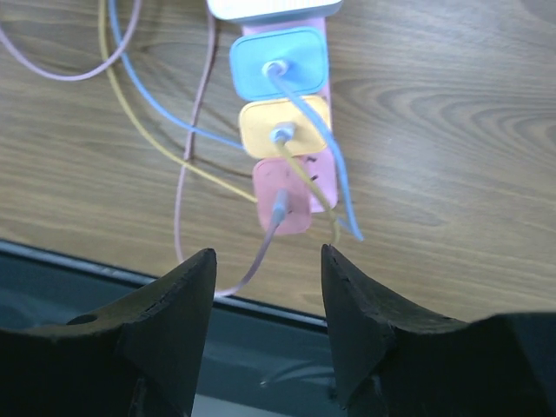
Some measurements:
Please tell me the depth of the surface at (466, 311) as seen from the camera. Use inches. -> The depth is 11.0 in.
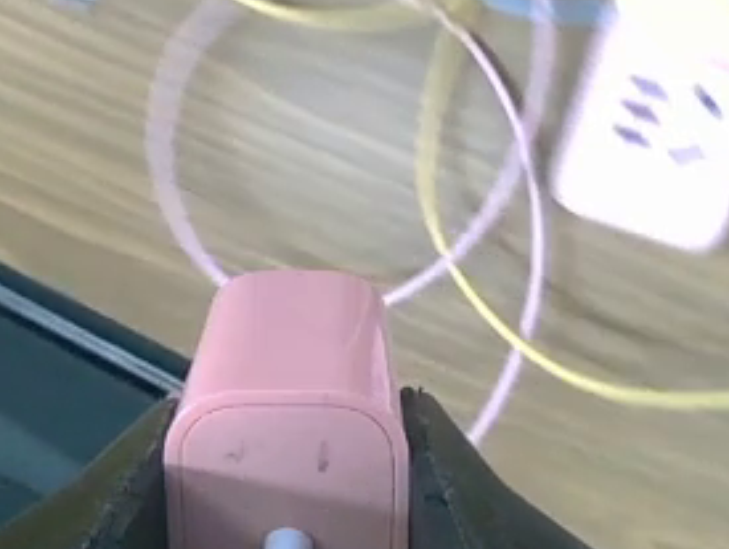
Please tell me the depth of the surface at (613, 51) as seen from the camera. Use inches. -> The depth is 9.9 in.
